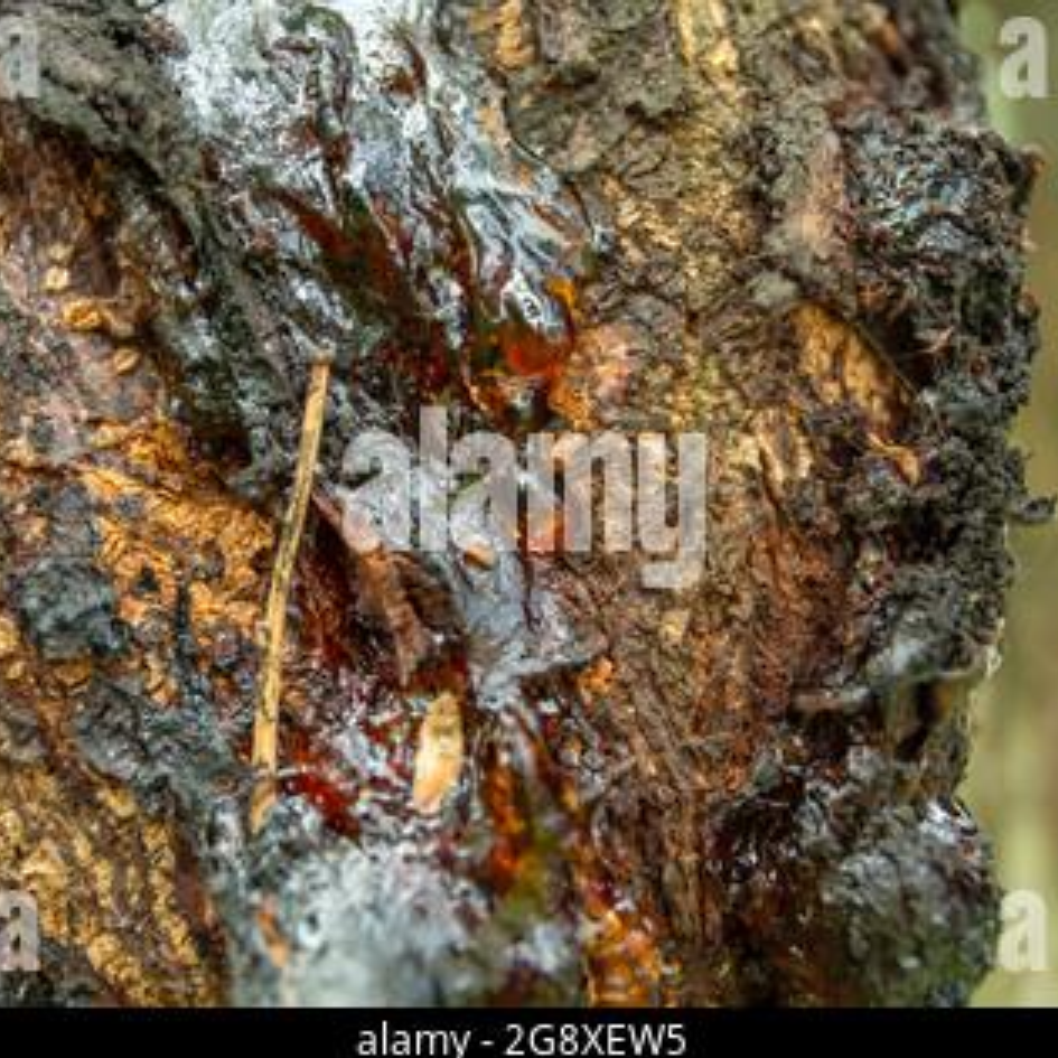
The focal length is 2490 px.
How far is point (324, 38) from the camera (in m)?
0.362
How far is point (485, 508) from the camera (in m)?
0.343
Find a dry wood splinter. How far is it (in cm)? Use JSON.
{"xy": [283, 599], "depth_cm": 33.4}
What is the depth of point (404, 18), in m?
0.370
